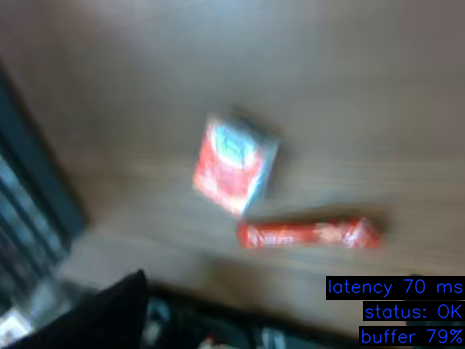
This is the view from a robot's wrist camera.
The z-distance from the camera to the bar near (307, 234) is 272 millimeters.
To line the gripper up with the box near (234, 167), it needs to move 34 millimeters to the left.
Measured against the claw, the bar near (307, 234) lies right.
